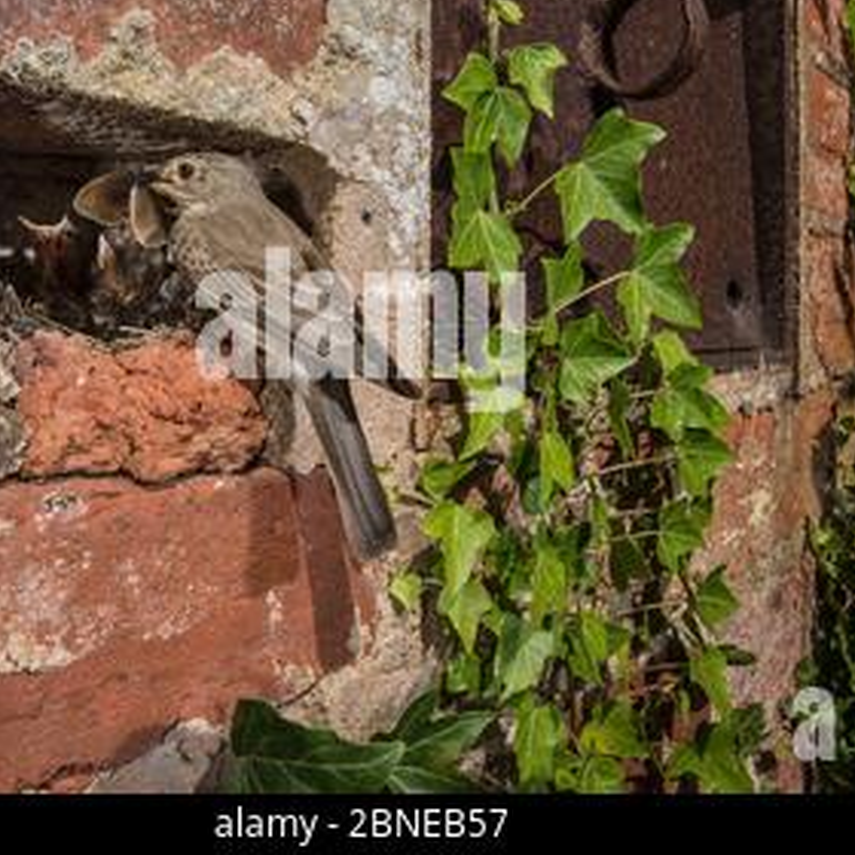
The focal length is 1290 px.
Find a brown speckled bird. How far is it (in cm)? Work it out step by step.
Location: (239, 245)
Endpoints: (193, 154), (392, 545)
Size in pixels = sqrt((392 - 193)^2 + (545 - 154)^2) = 439 px
Physical size: about 14.1 cm
Depth = focal length * physical size / size in pixels = 1290 * 14.1 / 439 = 41.4 cm
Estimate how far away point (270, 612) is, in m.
0.409
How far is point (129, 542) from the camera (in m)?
0.376
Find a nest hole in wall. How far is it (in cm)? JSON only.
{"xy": [44, 224], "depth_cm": 44.2}
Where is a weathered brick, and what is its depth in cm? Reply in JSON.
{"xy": [47, 630], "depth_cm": 35.9}
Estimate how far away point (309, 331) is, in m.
0.408
